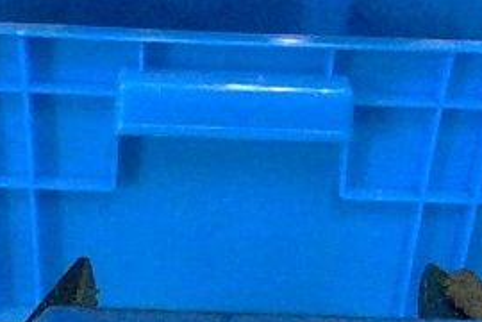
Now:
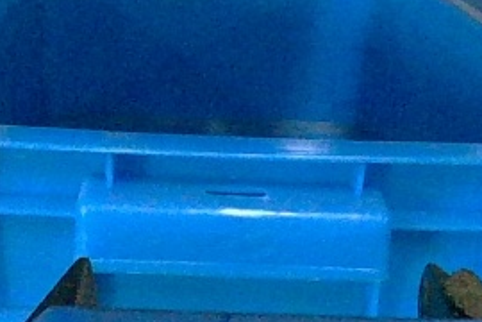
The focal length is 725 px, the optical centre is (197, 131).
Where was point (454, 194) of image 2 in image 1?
[403, 78]
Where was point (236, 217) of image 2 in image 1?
[238, 91]
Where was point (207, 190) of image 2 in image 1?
[216, 73]
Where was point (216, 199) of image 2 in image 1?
[223, 78]
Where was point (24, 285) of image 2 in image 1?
[72, 155]
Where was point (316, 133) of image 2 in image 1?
hidden
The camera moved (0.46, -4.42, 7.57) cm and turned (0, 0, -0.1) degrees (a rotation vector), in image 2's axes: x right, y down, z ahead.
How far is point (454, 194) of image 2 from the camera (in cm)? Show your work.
Match in image 1: (403, 78)
Lens distortion: small
Corrected for the turn = (403, 78) rotated by (0, 0, 0.1) degrees = (403, 78)
Shift in y = 78 - 194 = -116 px
Pixels from centre = 78 - 131 = -53 px
Depth = (focal length · move down - pixels from centre · move ahead) / shift = (725 · (-4.42) - (-53) · 7.57) / (-116) = (-3204.5 - (-401.21)) / (-116) = -2803.29 / (-116) = 24.2 cm
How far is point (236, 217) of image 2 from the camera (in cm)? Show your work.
Match in image 1: (238, 91)
Lens distortion: small
Corrected for the turn = (238, 91) rotated by (0, 0, 0.1) degrees = (238, 91)
Shift in y = 91 - 217 = -126 px
Pixels from centre = 91 - 131 = -40 px
Depth = (focal length · move down - pixels from centre · move ahead) / shift = (725 · (-4.42) - (-40) · 7.57) / (-126) = (-3204.5 - (-302.8)) / (-126) = -2901.7 / (-126) = 23.0 cm
